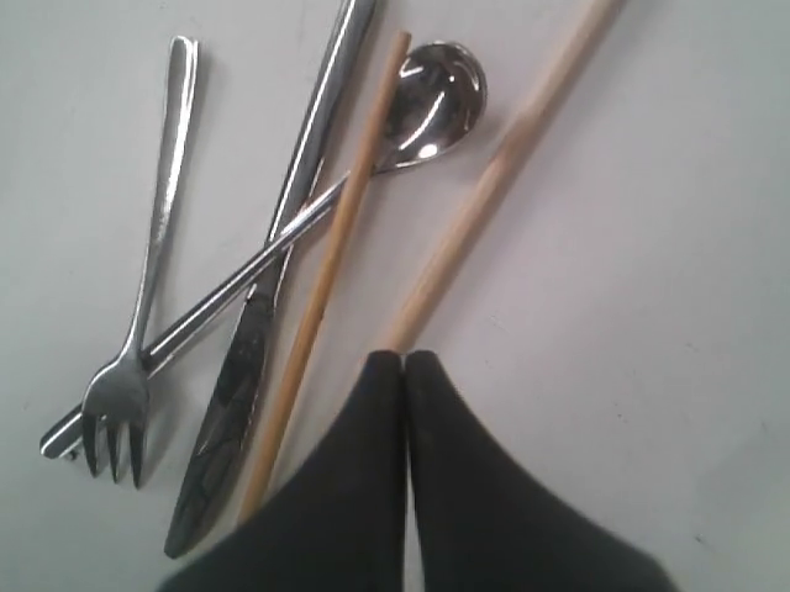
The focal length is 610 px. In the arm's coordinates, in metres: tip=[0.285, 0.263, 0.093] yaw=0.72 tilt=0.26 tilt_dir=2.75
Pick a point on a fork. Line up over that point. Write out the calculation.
Fork: pixel (148, 284)
Going straight down, the gripper lands at: (417, 332)
Gap right in the picture ≈ -0.095 m
Gap up in the picture ≈ 0.014 m
Picture right, in the arm's axes = (cos(yaw), sin(yaw)) = (cos(0.72), sin(0.72)) = (0.752, 0.659)
Picture up, in the arm's axes = (-sin(yaw), cos(yaw)) = (-0.659, 0.752)
Move = gap right × picture right + gap up × picture up = -0.095 × (0.752, 0.659) + 0.014 × (-0.659, 0.752) = (-0.081, -0.052) m
Target = tip + move = (0.285, 0.263) + (-0.081, -0.052) = (0.204, 0.211) m
Distance to move = √((-0.081)² + (-0.052)²) = 0.096 m
Lined up before the move (within 0.02 m)? 0.096 ≥ 0.02, so no
